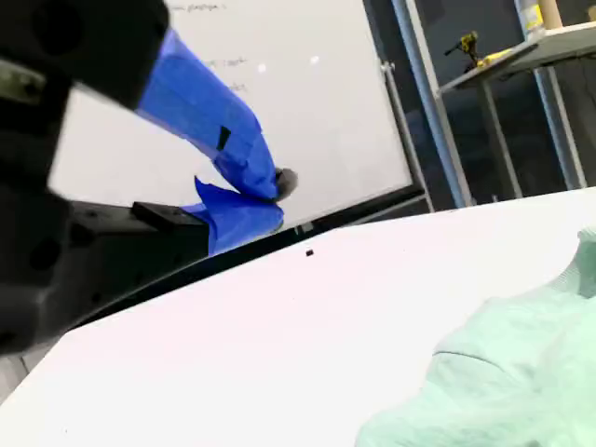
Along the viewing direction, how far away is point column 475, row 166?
It's 116 centimeters away.
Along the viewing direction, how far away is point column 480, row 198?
It's 116 centimeters away.
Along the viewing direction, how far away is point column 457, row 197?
It's 117 centimeters away.
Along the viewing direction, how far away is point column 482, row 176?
It's 116 centimeters away.
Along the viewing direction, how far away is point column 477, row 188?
It's 116 centimeters away.
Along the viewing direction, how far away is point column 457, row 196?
It's 117 centimeters away.
